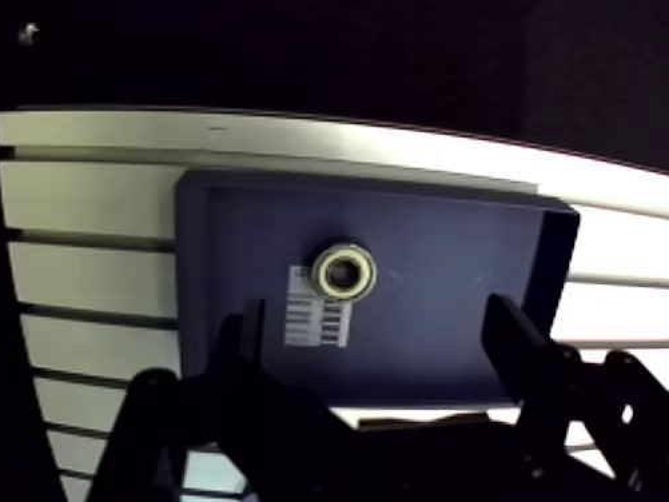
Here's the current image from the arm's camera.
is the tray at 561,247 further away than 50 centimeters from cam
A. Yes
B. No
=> B
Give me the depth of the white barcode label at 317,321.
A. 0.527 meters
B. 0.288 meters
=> B
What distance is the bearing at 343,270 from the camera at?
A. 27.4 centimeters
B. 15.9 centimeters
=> A
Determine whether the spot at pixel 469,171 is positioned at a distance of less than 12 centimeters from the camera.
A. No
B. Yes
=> A
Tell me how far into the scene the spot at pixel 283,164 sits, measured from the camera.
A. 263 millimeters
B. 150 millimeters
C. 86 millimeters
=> A
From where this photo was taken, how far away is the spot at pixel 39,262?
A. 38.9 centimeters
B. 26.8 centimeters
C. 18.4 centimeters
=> B
